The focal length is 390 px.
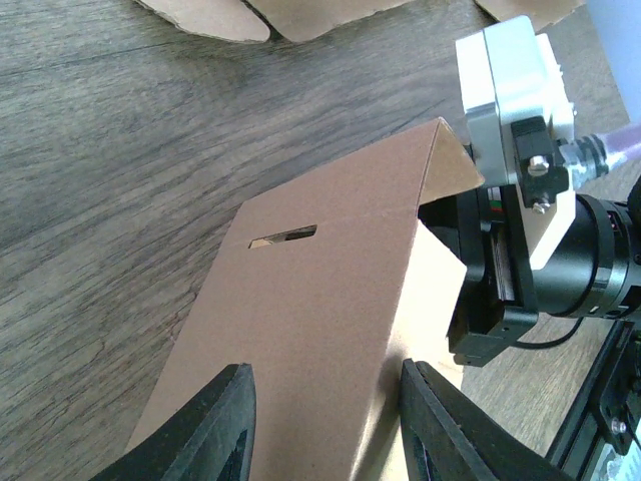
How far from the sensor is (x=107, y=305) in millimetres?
175

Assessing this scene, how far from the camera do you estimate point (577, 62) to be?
46.2 cm

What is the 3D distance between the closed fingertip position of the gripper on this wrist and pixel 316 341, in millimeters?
18

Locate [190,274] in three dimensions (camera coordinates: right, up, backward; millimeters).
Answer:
(-67, -15, -196)

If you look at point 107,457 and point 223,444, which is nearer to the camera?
point 223,444

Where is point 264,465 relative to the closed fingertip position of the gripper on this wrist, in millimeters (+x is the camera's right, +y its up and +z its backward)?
(-16, -23, -6)

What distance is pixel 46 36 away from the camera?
0.578 ft

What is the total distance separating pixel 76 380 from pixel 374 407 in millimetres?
141

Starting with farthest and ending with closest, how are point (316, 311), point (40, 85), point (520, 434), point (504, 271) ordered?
point (520, 434), point (40, 85), point (504, 271), point (316, 311)

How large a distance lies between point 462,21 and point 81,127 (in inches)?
12.79

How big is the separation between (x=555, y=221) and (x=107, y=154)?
0.640ft

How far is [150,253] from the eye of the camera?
18.8 centimetres

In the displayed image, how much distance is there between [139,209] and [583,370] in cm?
41.8

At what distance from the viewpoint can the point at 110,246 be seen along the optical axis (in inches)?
7.04

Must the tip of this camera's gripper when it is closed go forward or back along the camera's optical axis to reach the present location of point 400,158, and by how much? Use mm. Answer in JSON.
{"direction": "forward", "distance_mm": 28}

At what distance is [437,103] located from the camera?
315 millimetres

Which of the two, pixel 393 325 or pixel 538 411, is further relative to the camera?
pixel 538 411

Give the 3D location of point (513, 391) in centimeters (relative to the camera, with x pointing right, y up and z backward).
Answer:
(15.5, -12.1, -31.9)

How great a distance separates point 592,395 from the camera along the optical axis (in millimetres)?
376

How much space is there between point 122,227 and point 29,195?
3.8cm

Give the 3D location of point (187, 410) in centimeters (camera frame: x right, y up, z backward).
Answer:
(-2.4, -2.9, -6.8)

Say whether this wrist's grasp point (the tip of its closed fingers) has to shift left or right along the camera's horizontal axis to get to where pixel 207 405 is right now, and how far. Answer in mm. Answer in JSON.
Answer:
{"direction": "left", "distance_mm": 21}

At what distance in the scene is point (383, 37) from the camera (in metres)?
0.29

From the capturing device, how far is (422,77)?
0.31m

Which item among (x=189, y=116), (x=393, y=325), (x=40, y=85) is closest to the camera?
(x=393, y=325)

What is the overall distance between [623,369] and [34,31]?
0.54 meters

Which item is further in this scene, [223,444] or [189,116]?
[189,116]
